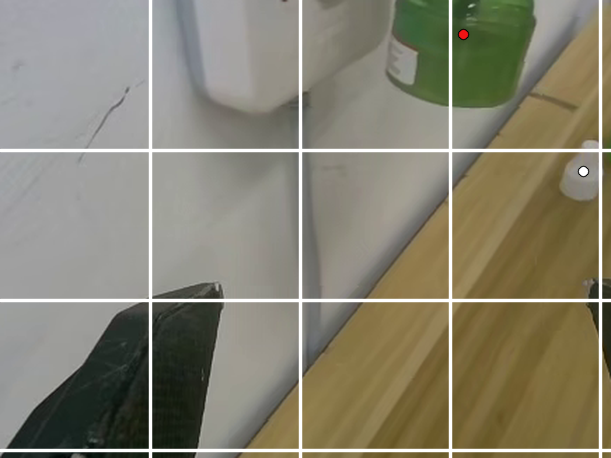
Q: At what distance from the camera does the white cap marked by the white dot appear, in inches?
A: 15.9
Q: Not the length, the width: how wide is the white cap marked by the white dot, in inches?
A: 1.1
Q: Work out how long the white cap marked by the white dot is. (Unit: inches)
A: 1.8
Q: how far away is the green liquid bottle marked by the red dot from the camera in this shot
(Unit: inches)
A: 6.4
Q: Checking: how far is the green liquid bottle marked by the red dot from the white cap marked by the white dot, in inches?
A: 10.8
